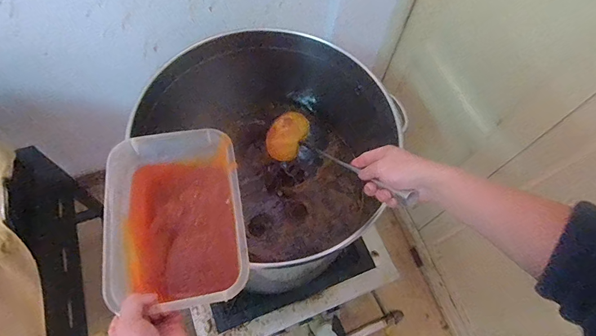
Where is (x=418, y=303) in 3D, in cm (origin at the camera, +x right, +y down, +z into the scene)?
(43.2, 48.6, 131.7)

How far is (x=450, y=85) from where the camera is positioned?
1.008 m

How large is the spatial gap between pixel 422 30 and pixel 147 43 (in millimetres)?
751

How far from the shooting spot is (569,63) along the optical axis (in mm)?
657

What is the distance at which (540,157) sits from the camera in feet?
2.526

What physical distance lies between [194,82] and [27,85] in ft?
1.352

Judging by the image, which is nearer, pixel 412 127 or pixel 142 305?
pixel 142 305

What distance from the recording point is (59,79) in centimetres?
93.1

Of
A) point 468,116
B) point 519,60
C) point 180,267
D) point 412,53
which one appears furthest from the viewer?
point 412,53

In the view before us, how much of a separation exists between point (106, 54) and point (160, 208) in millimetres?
615

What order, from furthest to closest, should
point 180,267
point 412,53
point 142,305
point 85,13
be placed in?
1. point 412,53
2. point 85,13
3. point 180,267
4. point 142,305

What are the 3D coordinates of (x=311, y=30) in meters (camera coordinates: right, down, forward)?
(0.039, -0.405, 1.085)

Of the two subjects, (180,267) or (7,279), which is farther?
(7,279)

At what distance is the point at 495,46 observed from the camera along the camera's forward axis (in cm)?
80.4

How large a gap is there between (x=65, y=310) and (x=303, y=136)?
0.652 meters

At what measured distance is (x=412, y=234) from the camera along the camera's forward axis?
4.479 ft

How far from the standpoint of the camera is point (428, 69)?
3.509 ft

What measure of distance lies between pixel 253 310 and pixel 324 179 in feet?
1.289

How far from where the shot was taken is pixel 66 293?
2.740 feet

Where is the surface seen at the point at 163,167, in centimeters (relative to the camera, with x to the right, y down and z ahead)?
(-20.1, 0.0, 55.0)

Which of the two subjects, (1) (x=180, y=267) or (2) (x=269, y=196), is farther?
(2) (x=269, y=196)

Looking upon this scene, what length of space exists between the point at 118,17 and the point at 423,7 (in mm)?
784

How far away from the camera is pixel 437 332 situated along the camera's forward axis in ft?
4.129
